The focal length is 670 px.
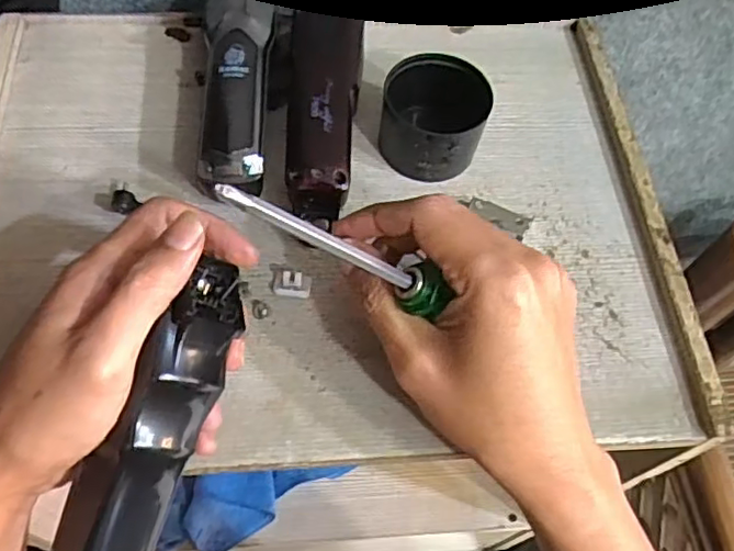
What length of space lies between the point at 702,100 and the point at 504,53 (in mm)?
268

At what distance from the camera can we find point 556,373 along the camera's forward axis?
0.281m

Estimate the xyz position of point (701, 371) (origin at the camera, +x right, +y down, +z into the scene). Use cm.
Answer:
(17.2, 4.9, 34.8)

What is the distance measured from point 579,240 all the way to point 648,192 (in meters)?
0.052

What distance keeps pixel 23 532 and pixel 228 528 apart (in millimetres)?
282

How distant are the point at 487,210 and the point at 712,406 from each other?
154mm

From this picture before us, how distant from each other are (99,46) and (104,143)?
8.0cm

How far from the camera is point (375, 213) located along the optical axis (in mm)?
300

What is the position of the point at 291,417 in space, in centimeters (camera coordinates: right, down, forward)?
(-3.7, 7.0, 32.9)

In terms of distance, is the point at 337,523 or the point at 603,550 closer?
the point at 603,550

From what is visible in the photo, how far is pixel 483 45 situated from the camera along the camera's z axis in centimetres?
45.8

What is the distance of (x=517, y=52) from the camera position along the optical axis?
1.501 feet

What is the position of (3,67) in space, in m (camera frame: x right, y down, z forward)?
(-0.223, -0.128, 0.408)

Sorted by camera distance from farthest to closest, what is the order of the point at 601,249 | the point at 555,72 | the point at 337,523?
the point at 337,523, the point at 555,72, the point at 601,249

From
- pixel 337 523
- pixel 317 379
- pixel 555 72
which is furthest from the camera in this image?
pixel 337 523

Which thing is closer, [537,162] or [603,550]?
[603,550]

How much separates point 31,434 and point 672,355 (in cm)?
30.7

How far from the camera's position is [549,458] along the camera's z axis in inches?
10.92

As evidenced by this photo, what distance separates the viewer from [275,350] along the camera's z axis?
1.130 ft

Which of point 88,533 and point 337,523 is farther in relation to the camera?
point 337,523

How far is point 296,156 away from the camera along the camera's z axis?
0.364 metres

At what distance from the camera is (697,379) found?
0.348m

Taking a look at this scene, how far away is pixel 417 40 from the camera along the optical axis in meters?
0.457
